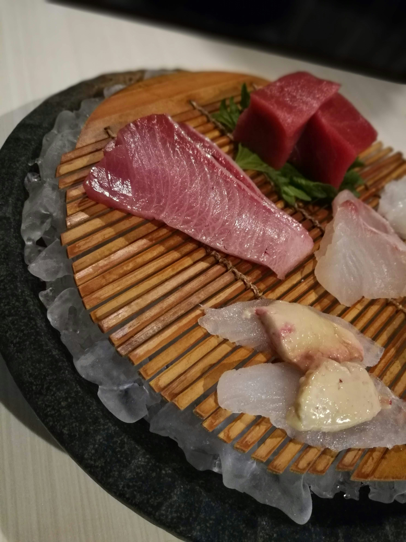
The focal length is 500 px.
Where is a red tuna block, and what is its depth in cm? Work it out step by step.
Location: (281, 115)
Endpoints: (249, 148), (318, 78)
Apparent size = √((318 − 249)² + (148 − 78)²) = 98 px
Real size ≈ 4.1 cm
Distance from the camera = focal length × real size / apparent size = 500 × 4.1 / 98 = 20.9 cm
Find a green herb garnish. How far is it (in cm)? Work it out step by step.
Location: (287, 172)
Endpoints: (212, 114), (358, 197)
Apparent size = √((358 − 212)² + (197 − 114)²) = 168 px
Real size ≈ 7.2 cm
Distance from the camera = focal length × real size / apparent size = 500 × 7.2 / 168 = 21.4 cm
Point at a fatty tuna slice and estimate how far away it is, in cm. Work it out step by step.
Location: (194, 196)
Endpoints: (111, 150), (308, 254)
Apparent size = √((308 − 111)² + (254 − 150)²) = 223 px
Real size ≈ 8.3 cm
Distance from the camera = focal length × real size / apparent size = 500 × 8.3 / 223 = 18.6 cm
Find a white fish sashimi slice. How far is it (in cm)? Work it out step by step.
Location: (255, 333)
Endpoints: (202, 317), (382, 348)
Apparent size = √((382 − 202)² + (348 − 317)²) = 183 px
Real size ≈ 6.1 cm
Distance from the camera = focal length × real size / apparent size = 500 × 6.1 / 183 = 16.7 cm
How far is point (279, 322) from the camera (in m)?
0.165
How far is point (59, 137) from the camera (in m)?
0.197
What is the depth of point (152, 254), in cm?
18.0
